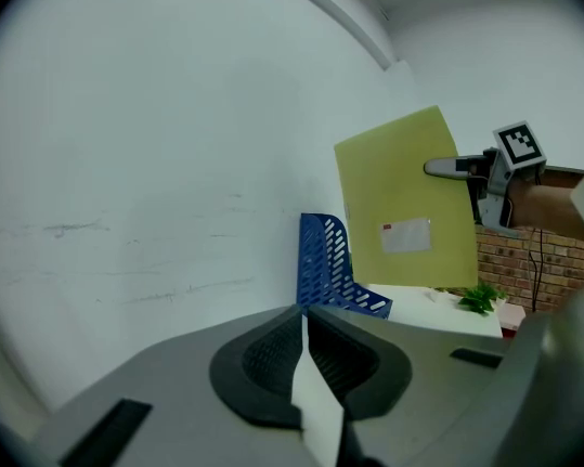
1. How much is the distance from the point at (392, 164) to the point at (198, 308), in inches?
about 19.2 in
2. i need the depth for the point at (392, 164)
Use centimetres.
about 25.3 cm
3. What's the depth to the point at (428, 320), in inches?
about 14.8 in
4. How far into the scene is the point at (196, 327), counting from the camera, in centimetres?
about 31.4 cm
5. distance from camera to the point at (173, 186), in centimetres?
about 27.1 cm
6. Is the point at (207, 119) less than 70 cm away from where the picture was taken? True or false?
true
